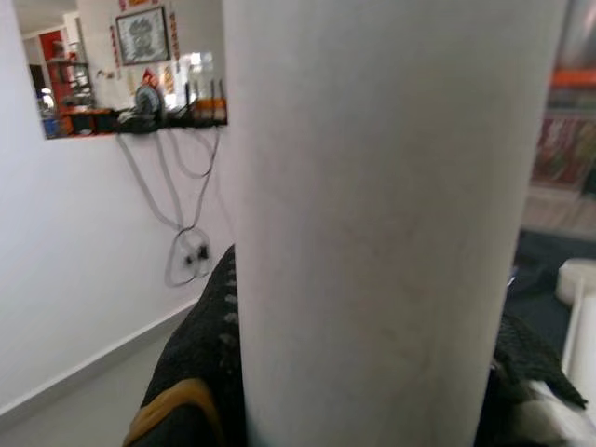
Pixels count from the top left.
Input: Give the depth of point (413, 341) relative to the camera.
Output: 5.5 centimetres or so.
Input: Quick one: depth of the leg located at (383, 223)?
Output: Estimated at 5.1 centimetres.
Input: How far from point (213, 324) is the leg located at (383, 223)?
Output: My estimate is 3.4 centimetres.
